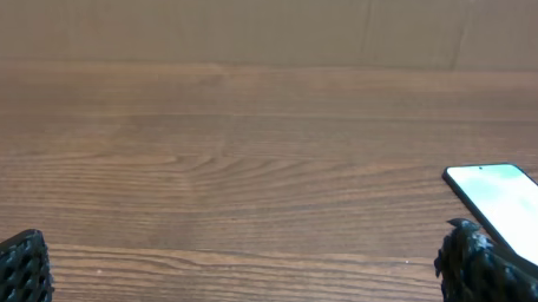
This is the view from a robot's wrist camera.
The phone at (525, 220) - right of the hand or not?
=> yes
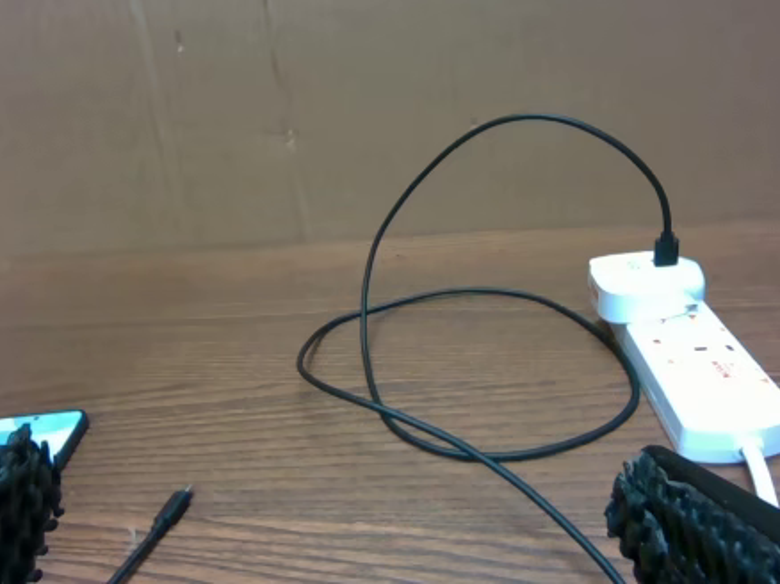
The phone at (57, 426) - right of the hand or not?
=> no
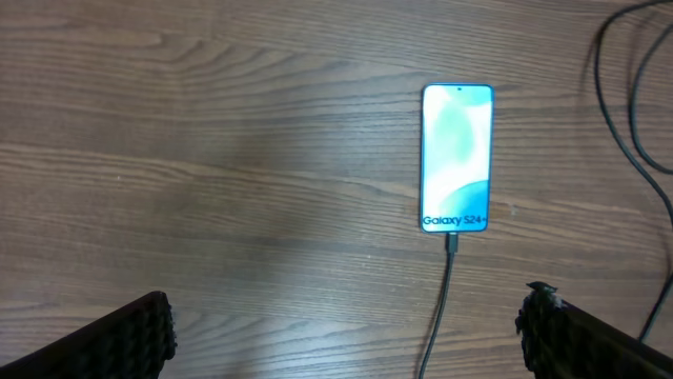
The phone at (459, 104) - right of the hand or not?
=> yes
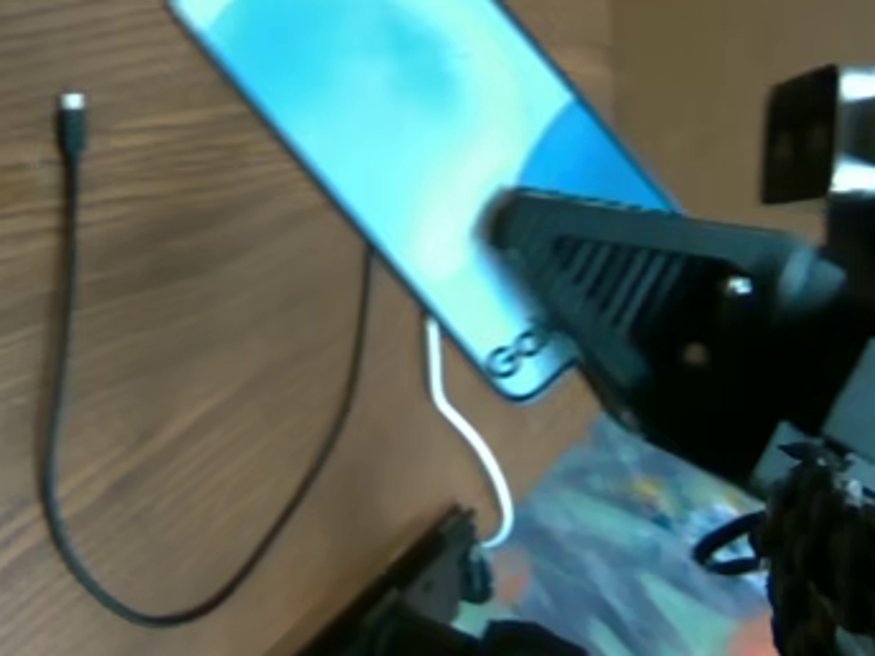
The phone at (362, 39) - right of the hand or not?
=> yes
